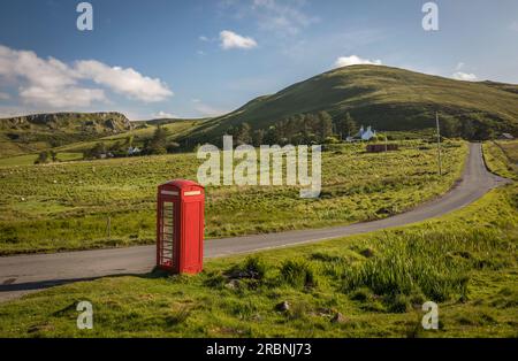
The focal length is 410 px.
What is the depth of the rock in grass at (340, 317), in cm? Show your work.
Opposite edges: (331, 318), (348, 319)
Real span ≈ 37.9 cm
Span in pixels = sqrt((348 - 331)^2 + (319 - 318)^2) = 17 px
Depth = focal length * real span / span in pixels = 410 * 37.9 / 17 = 914.1 cm
